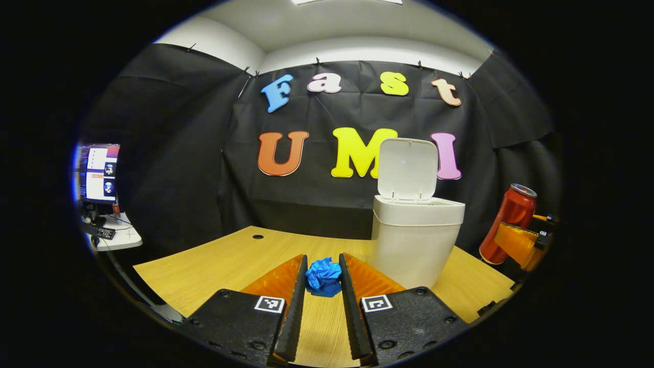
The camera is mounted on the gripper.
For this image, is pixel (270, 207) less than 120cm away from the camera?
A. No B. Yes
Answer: B.
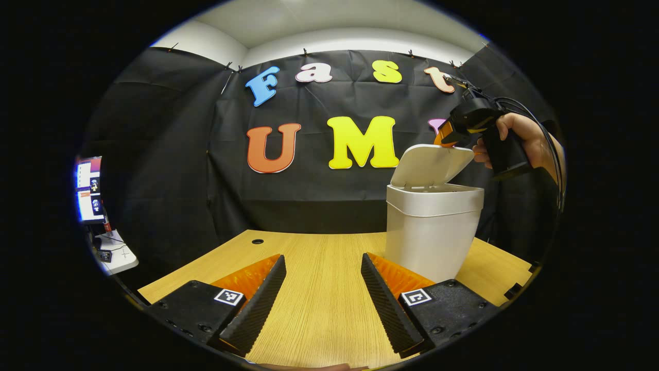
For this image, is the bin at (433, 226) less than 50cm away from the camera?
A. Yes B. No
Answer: A.
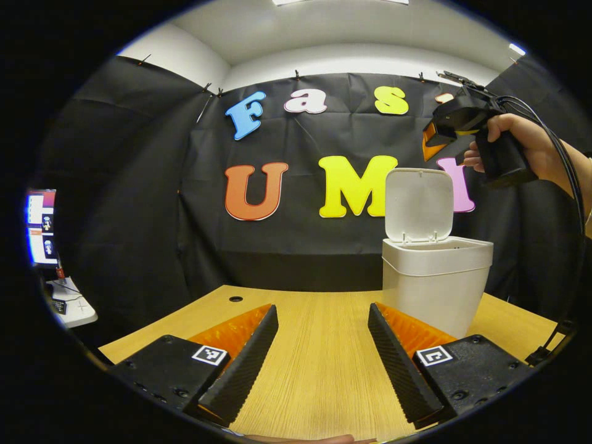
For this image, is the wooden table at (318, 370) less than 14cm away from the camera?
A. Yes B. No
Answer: B.
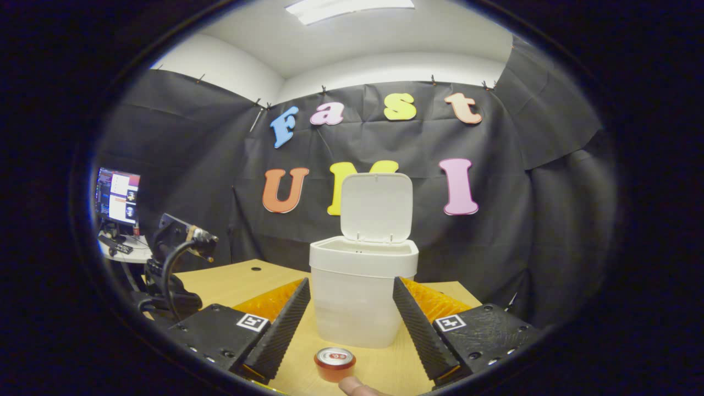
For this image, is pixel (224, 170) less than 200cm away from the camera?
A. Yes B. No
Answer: A.
